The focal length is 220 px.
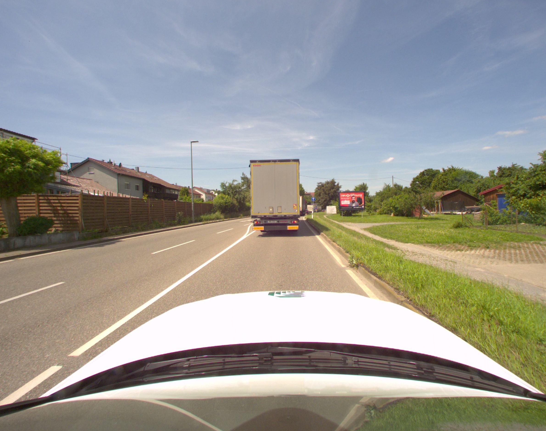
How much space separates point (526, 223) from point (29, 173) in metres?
28.9

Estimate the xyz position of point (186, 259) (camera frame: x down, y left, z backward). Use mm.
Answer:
(1290, 2574, -6898)

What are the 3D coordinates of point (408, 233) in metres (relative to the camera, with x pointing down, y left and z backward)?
(1.10, -8.62, -13.77)

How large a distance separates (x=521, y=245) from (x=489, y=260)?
449cm

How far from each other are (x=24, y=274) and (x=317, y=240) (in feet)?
29.4

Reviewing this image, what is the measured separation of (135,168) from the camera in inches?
1891

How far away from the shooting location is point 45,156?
940 cm

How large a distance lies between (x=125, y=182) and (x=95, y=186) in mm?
8017

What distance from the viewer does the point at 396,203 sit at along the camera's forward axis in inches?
1283

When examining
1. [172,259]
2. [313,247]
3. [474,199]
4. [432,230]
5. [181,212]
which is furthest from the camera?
[474,199]

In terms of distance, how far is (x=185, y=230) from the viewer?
16.0 m

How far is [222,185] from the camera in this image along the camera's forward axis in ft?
127

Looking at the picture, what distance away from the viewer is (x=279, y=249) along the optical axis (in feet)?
26.9

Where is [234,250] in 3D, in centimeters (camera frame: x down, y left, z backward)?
(123, 134, -814)

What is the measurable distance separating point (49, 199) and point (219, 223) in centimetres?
1254

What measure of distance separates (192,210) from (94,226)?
34.7 ft

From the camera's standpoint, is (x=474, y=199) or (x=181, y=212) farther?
(x=474, y=199)

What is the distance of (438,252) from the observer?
353 inches

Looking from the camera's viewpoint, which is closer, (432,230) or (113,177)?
(432,230)

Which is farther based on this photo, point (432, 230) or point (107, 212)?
point (432, 230)

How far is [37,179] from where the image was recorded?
358 inches

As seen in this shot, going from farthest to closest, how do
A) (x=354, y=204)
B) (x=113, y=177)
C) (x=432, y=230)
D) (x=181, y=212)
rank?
(x=113, y=177) > (x=354, y=204) > (x=181, y=212) > (x=432, y=230)

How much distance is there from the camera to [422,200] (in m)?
28.3
